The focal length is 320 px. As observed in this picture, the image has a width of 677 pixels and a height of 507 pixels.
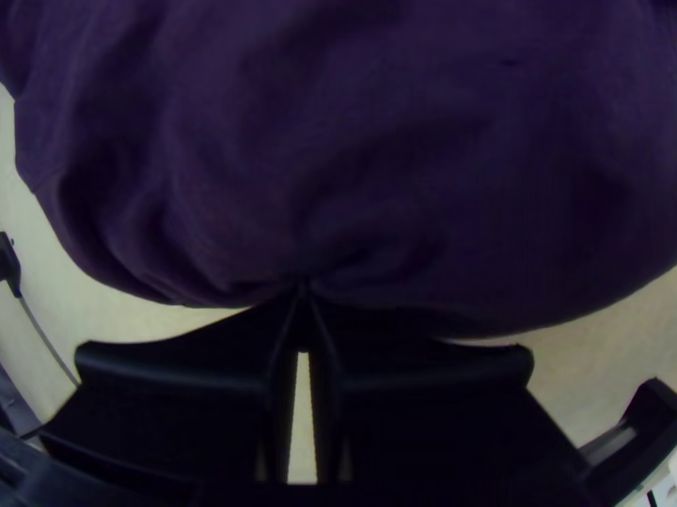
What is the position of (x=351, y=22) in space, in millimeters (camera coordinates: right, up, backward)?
(5, 63, -73)

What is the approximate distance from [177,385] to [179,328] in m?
0.115

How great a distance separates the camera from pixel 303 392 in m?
0.132

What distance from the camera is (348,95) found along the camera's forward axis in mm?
79

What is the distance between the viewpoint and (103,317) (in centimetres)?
15.1

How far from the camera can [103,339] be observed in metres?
0.158

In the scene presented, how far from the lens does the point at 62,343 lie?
0.584ft

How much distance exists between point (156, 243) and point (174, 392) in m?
0.079

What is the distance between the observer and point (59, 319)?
169 millimetres

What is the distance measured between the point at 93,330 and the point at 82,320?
12 mm

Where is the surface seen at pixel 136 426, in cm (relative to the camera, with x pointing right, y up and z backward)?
(-2.5, -2.4, -3.2)

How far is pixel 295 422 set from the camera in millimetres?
140

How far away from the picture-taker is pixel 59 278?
0.154 metres

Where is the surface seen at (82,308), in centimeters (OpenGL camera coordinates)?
(-15.9, -4.1, -15.5)

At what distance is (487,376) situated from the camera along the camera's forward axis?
4.2cm
